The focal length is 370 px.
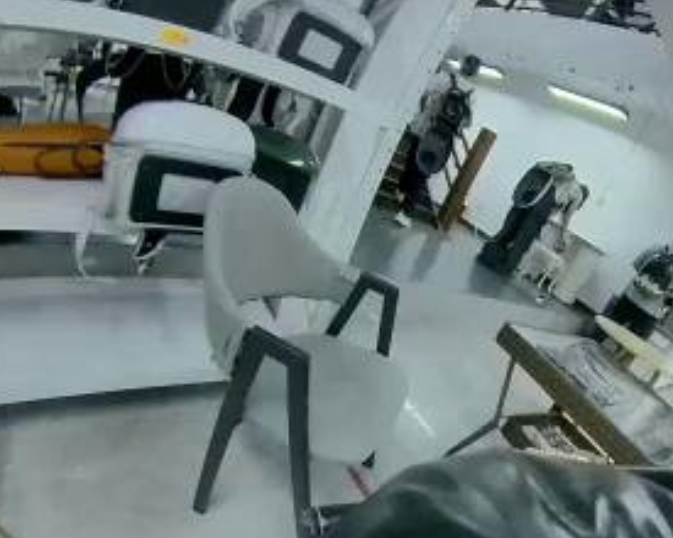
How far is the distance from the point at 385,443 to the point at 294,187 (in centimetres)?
94.8

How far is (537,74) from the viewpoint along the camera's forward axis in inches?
183.62

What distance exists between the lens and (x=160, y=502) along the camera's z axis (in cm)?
90.7

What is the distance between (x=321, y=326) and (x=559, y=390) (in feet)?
2.63

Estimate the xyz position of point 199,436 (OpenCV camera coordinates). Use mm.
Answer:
(-456, 481, 1143)

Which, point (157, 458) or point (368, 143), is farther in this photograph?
point (368, 143)

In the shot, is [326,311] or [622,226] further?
[622,226]

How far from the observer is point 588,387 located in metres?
0.80

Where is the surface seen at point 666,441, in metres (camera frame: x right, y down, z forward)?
(0.900, 0.436, 0.668)

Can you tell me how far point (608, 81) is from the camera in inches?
146.62

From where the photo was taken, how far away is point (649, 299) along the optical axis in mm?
2707

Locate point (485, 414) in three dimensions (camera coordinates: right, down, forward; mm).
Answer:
(726, 722, 1679)

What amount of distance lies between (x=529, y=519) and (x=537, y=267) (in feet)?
14.07

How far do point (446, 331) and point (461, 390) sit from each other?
678 mm

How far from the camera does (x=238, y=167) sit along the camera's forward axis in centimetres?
93.0

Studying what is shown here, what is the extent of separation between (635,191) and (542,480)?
482.2 cm

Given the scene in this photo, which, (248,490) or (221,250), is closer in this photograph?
(221,250)

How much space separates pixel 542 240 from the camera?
152.57 inches

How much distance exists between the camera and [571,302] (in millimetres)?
3611

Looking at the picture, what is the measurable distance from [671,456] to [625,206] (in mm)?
3988

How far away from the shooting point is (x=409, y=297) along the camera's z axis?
7.597 ft

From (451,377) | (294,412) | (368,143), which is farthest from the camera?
(451,377)

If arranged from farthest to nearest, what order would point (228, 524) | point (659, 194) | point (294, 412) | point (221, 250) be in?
point (659, 194)
point (228, 524)
point (221, 250)
point (294, 412)
